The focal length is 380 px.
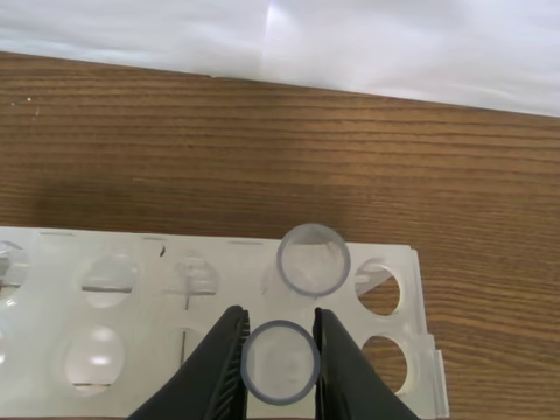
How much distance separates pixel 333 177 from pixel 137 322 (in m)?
0.164

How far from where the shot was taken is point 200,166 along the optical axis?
0.788ft

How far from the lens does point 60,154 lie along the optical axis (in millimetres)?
234

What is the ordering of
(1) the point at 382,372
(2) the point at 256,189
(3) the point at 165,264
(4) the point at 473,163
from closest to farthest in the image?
(3) the point at 165,264, (1) the point at 382,372, (2) the point at 256,189, (4) the point at 473,163

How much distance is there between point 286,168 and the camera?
0.809ft

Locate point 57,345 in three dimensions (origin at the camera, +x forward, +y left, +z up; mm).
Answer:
(110, 65, -40)

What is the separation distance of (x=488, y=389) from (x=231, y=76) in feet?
0.822

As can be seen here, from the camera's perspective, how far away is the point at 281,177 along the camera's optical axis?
9.59 inches

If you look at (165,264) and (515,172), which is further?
(515,172)

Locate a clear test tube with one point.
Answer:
(279,364)

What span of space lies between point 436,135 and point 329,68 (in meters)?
0.090

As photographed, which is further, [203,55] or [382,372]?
[203,55]

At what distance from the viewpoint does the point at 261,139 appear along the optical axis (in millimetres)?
254

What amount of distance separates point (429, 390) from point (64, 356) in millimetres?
111

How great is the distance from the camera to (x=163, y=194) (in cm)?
23.0

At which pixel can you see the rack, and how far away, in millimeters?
(61,296), 114 millimeters

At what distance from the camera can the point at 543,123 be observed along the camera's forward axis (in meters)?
0.287

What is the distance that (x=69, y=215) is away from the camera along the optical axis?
21.9 cm

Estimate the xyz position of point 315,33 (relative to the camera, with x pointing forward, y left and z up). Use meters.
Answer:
(0.237, -0.022, 0.110)
